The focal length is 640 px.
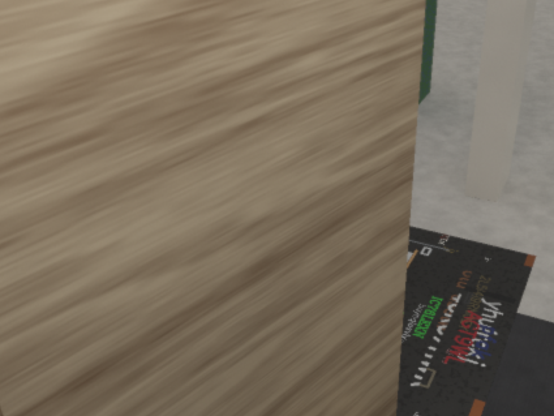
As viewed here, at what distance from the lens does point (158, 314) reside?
0.331 m

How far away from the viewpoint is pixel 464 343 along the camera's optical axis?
72.5cm

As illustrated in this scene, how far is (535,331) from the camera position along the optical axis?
739 millimetres

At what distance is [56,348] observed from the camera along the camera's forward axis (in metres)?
0.292

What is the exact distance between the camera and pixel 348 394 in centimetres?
51.7

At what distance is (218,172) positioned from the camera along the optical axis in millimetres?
327

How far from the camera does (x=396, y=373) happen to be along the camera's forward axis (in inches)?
22.45

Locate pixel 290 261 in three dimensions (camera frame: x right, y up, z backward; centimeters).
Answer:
(0.8, -3.3, -39.8)

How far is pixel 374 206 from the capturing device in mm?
447

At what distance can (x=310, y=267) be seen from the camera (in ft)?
1.368
